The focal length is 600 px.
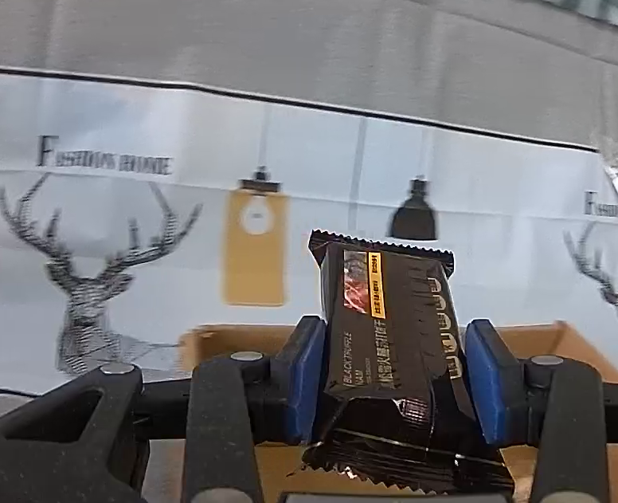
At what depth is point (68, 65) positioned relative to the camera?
485 millimetres

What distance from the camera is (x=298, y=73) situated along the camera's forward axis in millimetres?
553

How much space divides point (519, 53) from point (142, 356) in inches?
20.36

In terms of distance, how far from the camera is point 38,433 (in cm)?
8.2

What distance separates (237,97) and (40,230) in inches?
8.68

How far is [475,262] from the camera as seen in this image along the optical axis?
621 mm

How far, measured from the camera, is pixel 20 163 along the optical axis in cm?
48.6

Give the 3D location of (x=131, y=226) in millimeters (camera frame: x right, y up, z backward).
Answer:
(-161, 19, -516)

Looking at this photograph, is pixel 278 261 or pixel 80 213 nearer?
pixel 80 213

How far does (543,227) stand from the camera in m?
0.648

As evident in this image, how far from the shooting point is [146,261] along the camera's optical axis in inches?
20.61

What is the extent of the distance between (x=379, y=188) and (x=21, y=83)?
14.37 inches

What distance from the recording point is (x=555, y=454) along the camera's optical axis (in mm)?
70

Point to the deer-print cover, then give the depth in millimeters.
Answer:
[97,231], 504 millimeters

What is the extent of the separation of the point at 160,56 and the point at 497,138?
1.218 feet

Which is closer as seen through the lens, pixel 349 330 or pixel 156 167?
pixel 349 330

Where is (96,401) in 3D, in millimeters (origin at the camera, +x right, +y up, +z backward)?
(-36, -25, -93)

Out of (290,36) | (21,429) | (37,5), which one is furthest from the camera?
(290,36)

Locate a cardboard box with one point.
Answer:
[225, 343]

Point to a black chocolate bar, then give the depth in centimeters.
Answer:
[389,343], 14.1 centimeters
